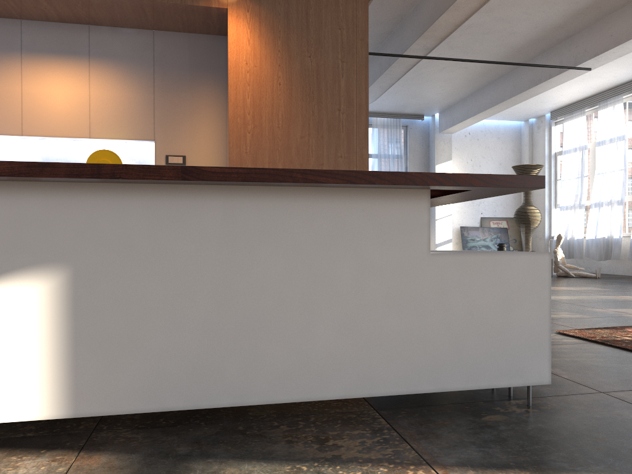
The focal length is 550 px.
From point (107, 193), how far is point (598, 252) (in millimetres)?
11884

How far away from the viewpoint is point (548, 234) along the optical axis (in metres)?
14.0

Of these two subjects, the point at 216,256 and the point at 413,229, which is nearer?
the point at 216,256

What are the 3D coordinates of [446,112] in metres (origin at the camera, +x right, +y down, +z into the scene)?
(2.62, -3.33, 13.35)

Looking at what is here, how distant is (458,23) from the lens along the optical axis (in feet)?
22.8

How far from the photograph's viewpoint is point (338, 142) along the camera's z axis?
4.22 m

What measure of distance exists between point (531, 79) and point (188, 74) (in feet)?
23.8

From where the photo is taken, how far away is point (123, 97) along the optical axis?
14.4 feet

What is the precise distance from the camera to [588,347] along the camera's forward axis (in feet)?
12.0

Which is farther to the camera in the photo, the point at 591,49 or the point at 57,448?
the point at 591,49

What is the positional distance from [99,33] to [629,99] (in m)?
10.8

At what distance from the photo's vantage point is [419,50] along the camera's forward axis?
7932 millimetres

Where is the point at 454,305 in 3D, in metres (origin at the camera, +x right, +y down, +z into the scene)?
(0.46, 0.23, 2.18)

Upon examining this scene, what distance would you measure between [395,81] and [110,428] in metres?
8.38

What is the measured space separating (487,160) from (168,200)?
45.1 ft

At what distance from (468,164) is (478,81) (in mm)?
3753

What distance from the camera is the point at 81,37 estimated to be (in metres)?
4.31

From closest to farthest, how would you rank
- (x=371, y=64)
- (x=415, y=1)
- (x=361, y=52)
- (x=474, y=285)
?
(x=474, y=285)
(x=361, y=52)
(x=415, y=1)
(x=371, y=64)

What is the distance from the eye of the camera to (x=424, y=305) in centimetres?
215

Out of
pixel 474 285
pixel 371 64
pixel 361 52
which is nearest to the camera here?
pixel 474 285

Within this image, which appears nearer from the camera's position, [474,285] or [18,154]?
[474,285]

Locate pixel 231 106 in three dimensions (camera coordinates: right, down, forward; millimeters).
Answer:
(-799, -1051, 4031)

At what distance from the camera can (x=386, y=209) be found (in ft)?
6.93
